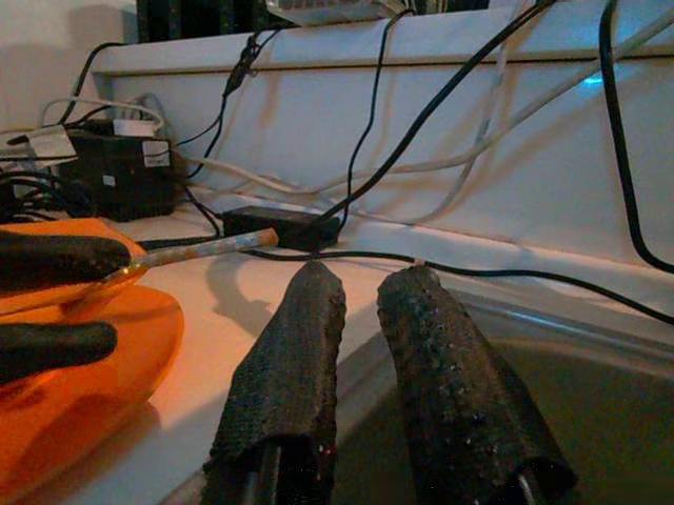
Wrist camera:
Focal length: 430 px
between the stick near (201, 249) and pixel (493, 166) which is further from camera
pixel (493, 166)
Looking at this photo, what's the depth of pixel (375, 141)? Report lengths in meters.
0.435 m
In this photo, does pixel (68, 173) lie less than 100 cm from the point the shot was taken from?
yes
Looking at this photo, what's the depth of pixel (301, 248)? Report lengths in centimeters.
46.3 cm
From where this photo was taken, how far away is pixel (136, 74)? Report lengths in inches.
25.9 in
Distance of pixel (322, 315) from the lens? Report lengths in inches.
3.1 in
